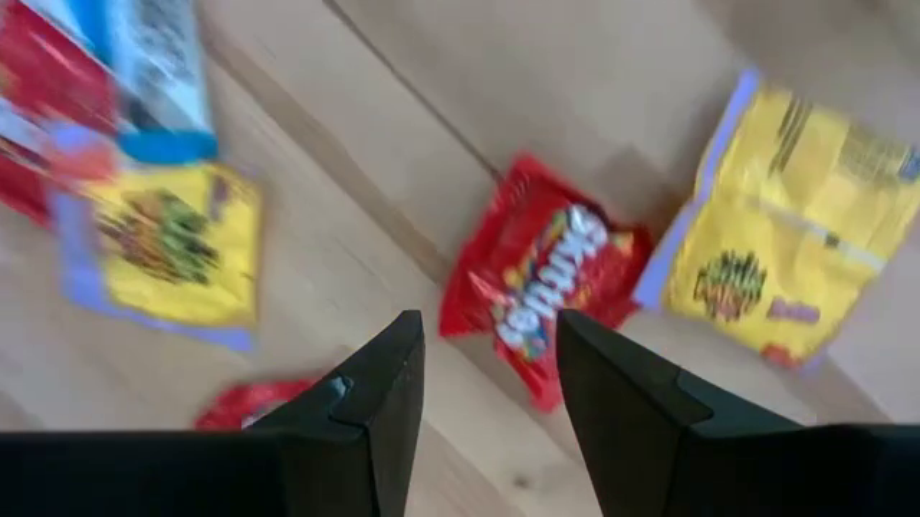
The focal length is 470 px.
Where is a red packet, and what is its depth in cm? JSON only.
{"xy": [551, 259], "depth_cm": 16.0}
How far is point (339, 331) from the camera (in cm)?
18.7
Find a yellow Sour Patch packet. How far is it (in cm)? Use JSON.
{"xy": [791, 227], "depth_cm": 15.1}
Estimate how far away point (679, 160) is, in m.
0.163
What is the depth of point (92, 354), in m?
0.200
